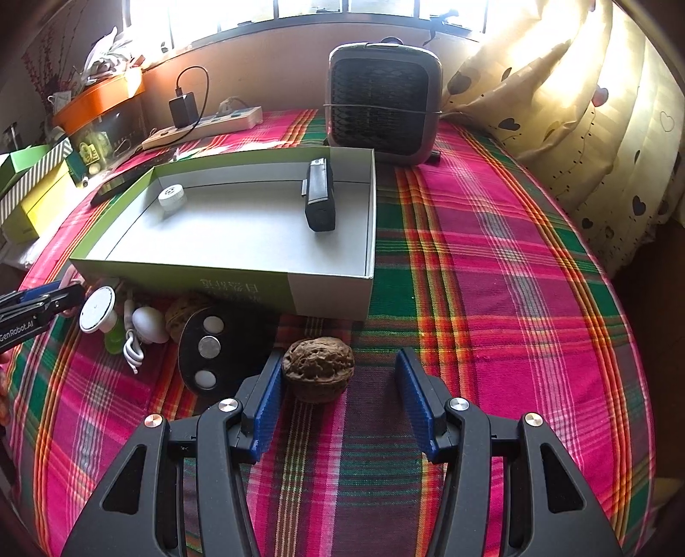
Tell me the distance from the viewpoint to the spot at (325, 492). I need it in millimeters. 87 mm
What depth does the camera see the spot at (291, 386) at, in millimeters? 106 mm
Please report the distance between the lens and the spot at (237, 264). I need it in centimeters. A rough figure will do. 17 cm
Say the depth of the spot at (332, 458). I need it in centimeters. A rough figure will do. 10 cm
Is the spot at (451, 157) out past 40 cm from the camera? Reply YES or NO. NO
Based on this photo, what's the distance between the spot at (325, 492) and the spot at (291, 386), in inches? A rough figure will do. 2 in
